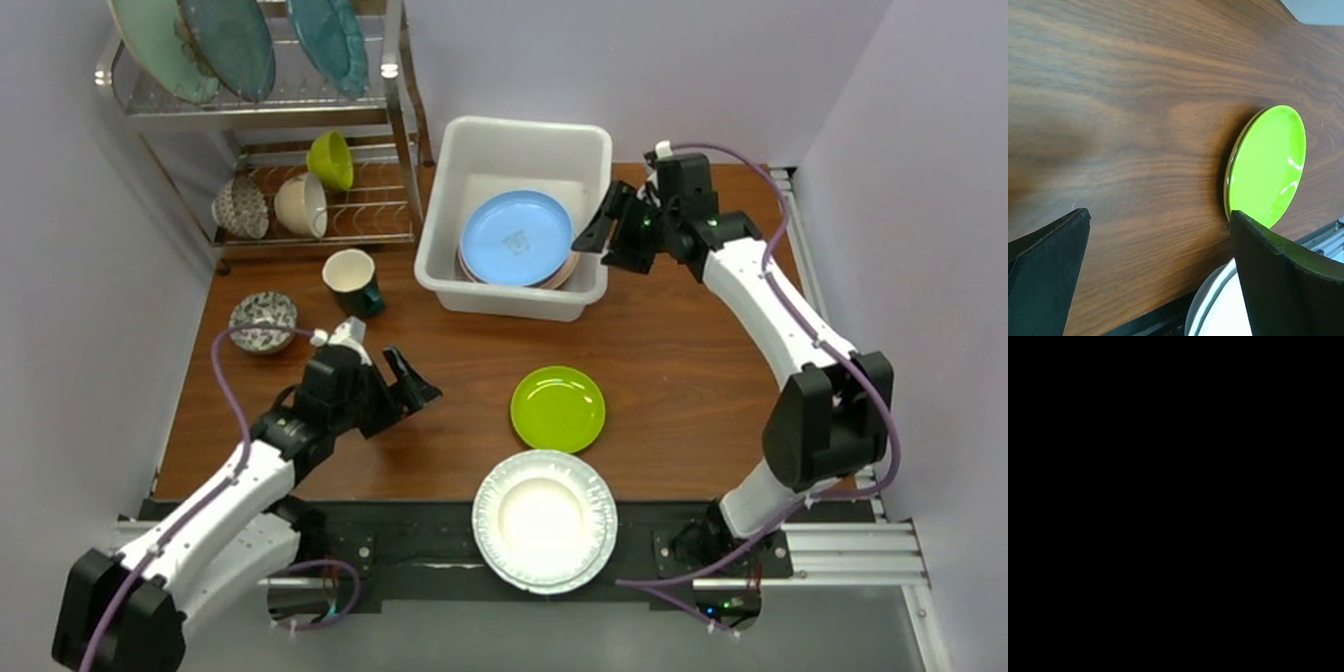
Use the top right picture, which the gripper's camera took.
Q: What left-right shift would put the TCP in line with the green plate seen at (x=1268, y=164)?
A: Probably 4.9in right.
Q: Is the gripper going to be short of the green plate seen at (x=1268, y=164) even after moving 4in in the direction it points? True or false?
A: true
